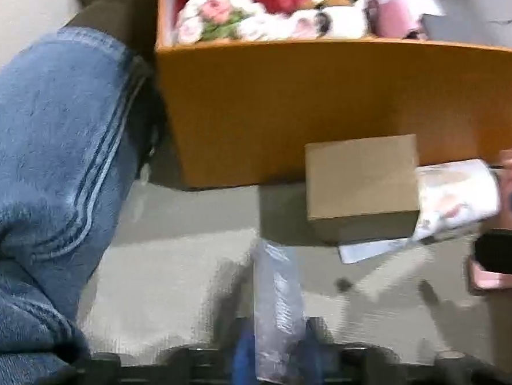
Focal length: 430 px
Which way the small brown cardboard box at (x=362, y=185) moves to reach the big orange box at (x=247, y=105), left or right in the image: left.
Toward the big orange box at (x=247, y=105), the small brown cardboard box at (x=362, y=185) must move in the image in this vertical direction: up.
